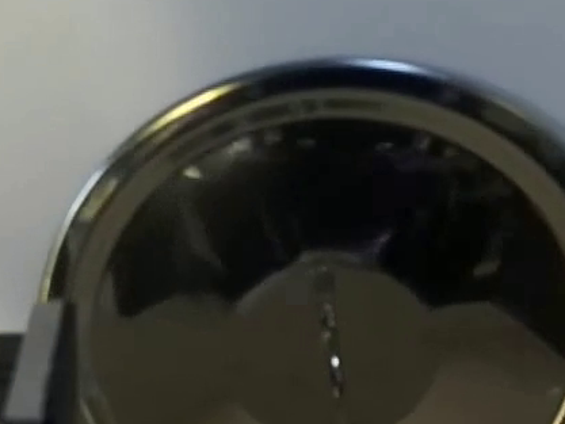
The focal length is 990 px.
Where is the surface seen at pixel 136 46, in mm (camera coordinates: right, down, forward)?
(-24, -27, 159)

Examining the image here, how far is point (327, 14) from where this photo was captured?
0.518 feet

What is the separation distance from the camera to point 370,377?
175 millimetres

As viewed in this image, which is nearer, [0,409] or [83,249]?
[0,409]

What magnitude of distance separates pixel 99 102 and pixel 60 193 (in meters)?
0.018

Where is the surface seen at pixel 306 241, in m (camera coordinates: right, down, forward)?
(0.004, 0.005, 0.167)

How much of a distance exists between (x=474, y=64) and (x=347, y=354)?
53 millimetres

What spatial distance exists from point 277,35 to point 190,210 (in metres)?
0.032

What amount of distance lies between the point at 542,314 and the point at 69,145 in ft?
0.273

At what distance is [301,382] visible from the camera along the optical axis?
0.175 meters

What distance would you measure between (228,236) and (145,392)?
33 mm

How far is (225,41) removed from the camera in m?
0.159

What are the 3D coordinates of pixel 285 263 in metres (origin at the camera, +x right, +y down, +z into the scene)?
(0.000, 0.009, 0.168)

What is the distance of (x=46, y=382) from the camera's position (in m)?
0.125

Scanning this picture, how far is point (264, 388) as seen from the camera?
17.5 cm

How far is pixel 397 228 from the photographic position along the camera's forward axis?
0.166 m

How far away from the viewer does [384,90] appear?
0.157 metres

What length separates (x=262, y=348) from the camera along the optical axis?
0.568ft

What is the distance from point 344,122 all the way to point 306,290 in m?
0.030
